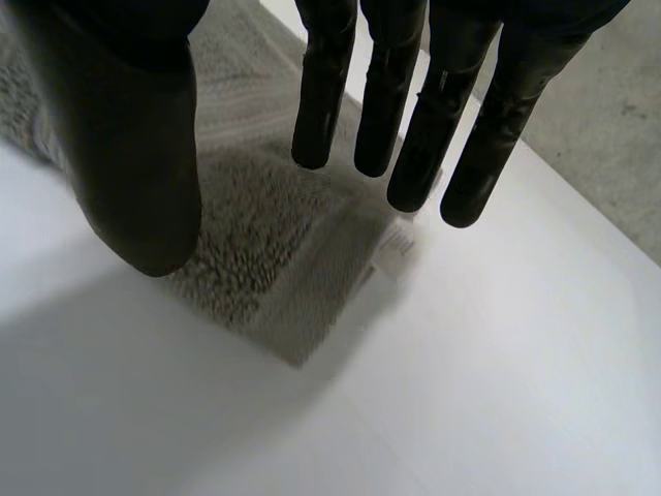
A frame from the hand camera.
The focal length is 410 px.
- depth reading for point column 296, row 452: 6 inches
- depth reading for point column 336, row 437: 6 inches
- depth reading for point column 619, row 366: 12 inches
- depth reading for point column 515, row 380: 9 inches
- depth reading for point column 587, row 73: 20 inches
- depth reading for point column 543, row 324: 11 inches
